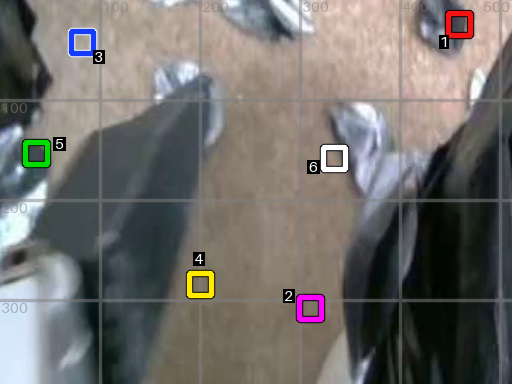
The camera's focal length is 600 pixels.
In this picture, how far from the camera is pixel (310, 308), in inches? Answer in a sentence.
In camera coordinates, pixel (310, 308) has a depth of 16.7 in.

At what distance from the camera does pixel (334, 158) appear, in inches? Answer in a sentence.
Pixel (334, 158) sits 18.3 in from the camera.

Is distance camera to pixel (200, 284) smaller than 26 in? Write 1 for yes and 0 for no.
1

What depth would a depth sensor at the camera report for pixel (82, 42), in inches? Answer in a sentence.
Pixel (82, 42) appears at a camera distance of 17.7 in.

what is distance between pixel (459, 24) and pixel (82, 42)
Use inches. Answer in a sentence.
From pixel (459, 24) to pixel (82, 42) it is 12.8 in.

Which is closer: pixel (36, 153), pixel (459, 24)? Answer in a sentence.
From the camera's viewpoint, the closer of pixel (36, 153) and pixel (459, 24) is pixel (36, 153).

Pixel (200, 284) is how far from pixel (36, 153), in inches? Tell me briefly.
Straight-line distance, pixel (36, 153) to pixel (200, 284): 4.8 in.

